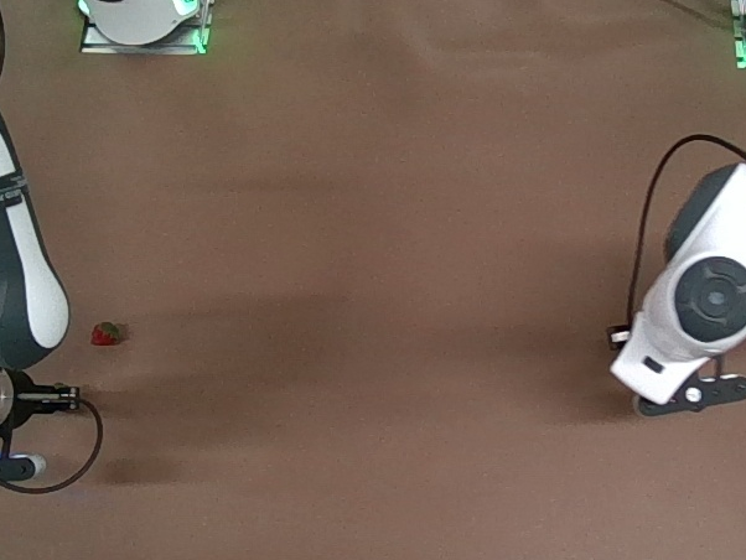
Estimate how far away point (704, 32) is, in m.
1.264
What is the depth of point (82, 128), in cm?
121.3
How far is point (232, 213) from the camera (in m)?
1.167
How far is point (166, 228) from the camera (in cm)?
115.9
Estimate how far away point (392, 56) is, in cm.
123.9
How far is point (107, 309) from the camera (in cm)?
112.2
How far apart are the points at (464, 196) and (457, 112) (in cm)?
13.8
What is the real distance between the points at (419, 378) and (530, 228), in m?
0.271
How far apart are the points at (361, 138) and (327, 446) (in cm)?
46.6
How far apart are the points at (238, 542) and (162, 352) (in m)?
0.281
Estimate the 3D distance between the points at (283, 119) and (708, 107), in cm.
64.1
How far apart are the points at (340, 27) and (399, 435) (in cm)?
65.2
